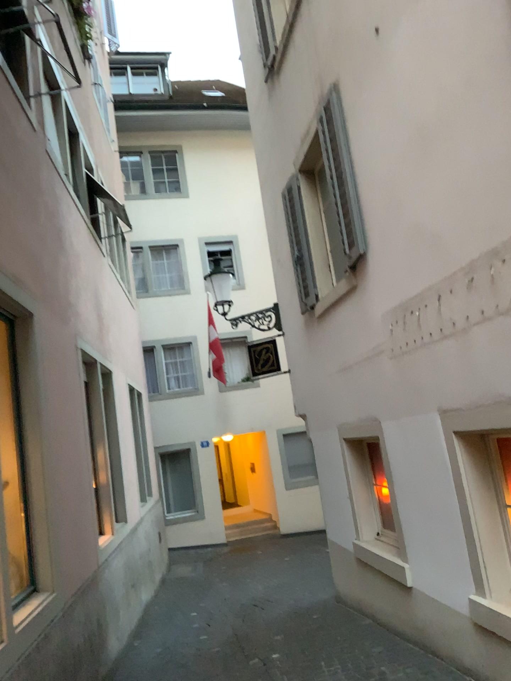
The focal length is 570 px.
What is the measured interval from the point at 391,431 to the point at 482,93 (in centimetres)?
265

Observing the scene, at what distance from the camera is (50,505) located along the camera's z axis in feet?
13.7

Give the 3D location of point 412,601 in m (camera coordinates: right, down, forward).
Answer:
(1.26, 2.14, 4.54)

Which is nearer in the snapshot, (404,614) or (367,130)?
(367,130)

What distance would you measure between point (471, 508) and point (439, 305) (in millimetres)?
1290

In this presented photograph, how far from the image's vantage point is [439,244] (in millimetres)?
3523

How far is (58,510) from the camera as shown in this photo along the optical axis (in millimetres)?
4312

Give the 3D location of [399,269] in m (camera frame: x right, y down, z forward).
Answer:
(1.05, -0.47, 4.12)

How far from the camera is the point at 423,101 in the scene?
3508 mm

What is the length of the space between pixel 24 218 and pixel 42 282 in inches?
21.6

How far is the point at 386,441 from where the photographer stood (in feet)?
15.7

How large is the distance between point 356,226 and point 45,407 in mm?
2904

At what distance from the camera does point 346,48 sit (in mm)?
4746

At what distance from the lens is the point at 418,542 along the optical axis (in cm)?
438

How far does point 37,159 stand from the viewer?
16.2 feet

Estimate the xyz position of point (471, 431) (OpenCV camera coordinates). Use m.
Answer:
(1.33, 0.60, 3.50)

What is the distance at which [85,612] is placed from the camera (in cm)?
453

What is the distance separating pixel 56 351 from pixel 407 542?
3301 mm

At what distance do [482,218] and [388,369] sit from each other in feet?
5.64
